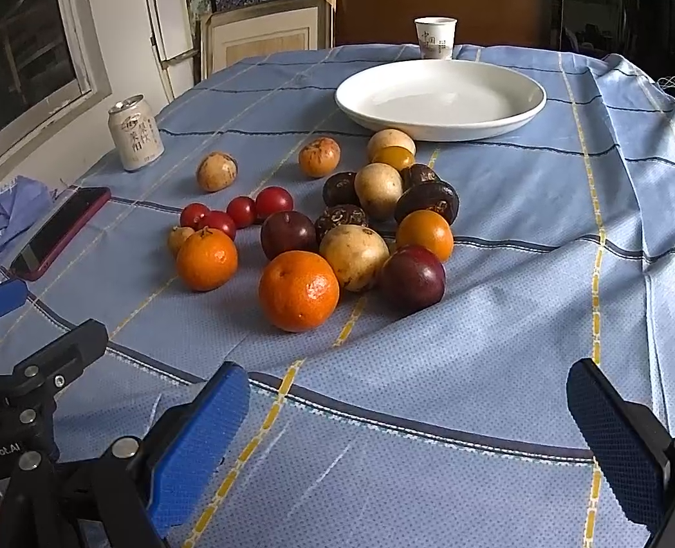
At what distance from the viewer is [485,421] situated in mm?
176

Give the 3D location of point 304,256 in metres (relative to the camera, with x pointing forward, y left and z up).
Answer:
(0.231, 0.020, 0.010)

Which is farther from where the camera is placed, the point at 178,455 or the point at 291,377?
the point at 291,377

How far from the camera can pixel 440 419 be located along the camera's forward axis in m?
0.181

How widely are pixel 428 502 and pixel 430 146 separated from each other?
1.135 feet

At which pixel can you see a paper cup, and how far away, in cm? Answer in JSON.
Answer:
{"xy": [435, 36], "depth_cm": 57.2}

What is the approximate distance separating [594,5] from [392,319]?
137.7cm

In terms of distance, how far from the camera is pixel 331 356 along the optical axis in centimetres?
20.2

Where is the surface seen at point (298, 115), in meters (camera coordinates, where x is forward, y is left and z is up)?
(0.514, 0.059, 0.215)

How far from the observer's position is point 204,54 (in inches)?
61.32

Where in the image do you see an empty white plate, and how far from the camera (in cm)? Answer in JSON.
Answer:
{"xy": [440, 101], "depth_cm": 47.8}

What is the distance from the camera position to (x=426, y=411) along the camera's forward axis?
0.185m

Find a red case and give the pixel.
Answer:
(60, 233)

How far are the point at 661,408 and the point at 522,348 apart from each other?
92 millimetres

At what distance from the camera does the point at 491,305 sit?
0.736 ft

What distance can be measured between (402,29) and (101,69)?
3.972 feet

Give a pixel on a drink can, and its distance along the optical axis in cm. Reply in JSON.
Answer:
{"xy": [136, 133], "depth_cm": 45.4}

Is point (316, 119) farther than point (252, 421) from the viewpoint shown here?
Yes

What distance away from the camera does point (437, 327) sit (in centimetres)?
21.4

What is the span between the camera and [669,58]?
855 mm
